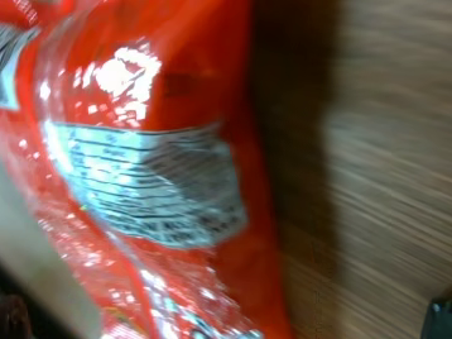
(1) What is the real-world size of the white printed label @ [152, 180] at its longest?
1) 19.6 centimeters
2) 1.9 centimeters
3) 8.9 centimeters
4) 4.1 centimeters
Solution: 4
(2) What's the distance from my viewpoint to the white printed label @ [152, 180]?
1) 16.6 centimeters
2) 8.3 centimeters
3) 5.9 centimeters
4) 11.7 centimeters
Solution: 2
